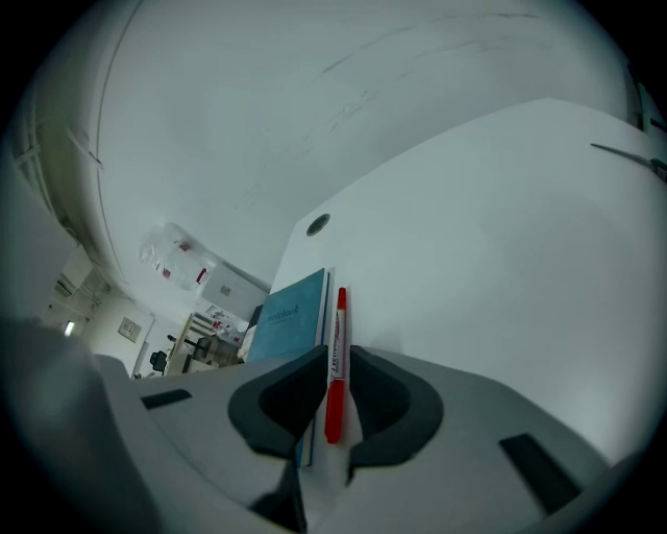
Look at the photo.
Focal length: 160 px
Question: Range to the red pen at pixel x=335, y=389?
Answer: 113 mm

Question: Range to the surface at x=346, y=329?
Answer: 150 mm

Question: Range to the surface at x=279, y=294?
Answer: 248 mm

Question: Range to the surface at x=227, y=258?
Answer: 937 mm

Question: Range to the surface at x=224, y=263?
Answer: 971 mm

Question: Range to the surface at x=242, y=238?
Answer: 809 mm

